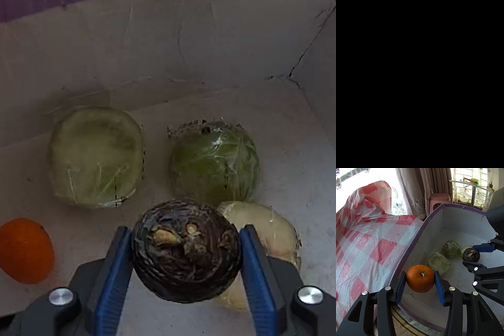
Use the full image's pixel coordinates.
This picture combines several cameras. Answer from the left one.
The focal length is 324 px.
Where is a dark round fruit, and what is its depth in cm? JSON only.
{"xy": [185, 249], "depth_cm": 10.2}
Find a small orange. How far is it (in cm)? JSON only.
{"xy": [23, 251], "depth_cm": 14.9}
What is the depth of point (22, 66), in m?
0.152
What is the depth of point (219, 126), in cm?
19.8
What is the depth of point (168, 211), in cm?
11.4
